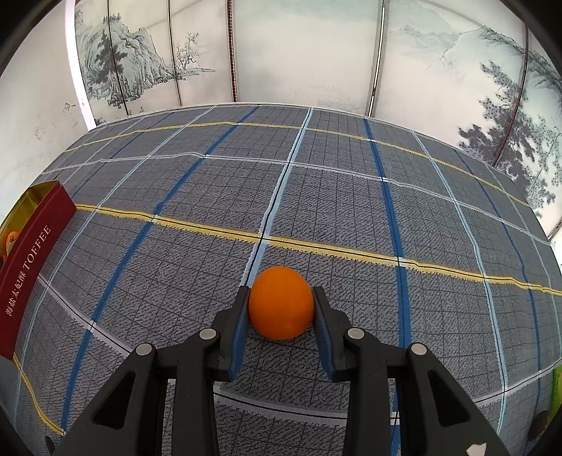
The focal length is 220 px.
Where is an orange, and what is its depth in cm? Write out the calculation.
Position in the image: (281, 301)
Opposite edges: (248, 302), (313, 302)
Span in pixels = 313 - 248 = 65 px
Actual span ≈ 3.1 cm
Distance from the camera = focal length × actual span / span in pixels = 220 × 3.1 / 65 = 10.5 cm
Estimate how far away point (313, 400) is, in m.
0.09
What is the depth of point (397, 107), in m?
0.54
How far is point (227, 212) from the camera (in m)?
0.17
